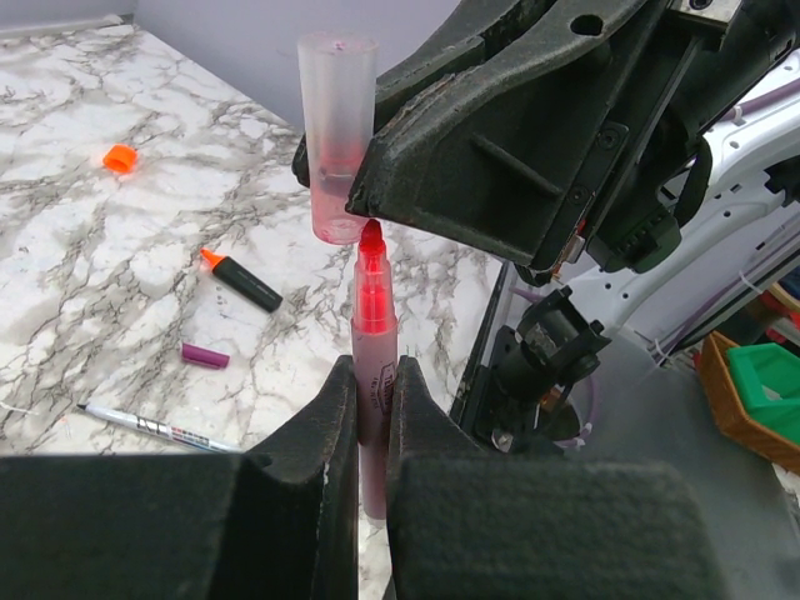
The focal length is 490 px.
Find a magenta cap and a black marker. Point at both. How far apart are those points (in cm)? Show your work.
Magenta cap: at (195, 355), depth ≈ 43.0 cm
Black marker: at (226, 269), depth ≈ 50.4 cm
Offset in the image plane ≈ 8.1 cm
Depth offset = 50.4 - 43.0 = 7.4 cm
Distance = √(offset in the image plane² + depth offset²) = √(8.1² + 7.4²) = 11.0 cm
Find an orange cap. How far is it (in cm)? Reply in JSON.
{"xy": [120, 159], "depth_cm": 54.2}
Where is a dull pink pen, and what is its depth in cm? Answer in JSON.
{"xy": [373, 303], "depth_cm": 10.8}
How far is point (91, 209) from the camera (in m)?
0.49
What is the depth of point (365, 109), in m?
0.09
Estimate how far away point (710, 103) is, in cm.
20.5
